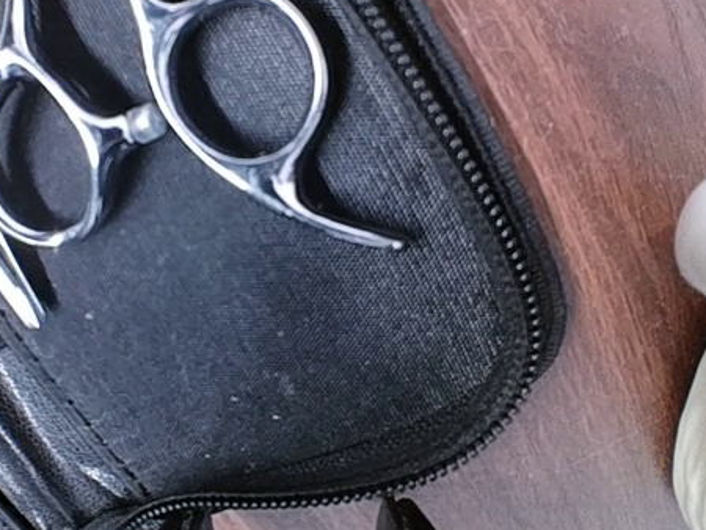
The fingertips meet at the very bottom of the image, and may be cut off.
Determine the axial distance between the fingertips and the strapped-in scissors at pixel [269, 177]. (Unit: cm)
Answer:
0.5cm
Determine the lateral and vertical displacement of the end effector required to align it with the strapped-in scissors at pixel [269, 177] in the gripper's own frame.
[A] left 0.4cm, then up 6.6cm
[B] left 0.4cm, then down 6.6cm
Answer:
A
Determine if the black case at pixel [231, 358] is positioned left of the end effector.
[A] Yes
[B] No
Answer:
A
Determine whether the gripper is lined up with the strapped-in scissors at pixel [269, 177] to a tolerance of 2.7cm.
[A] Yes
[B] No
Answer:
B
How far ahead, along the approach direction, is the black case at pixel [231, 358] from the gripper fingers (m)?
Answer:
0.006m
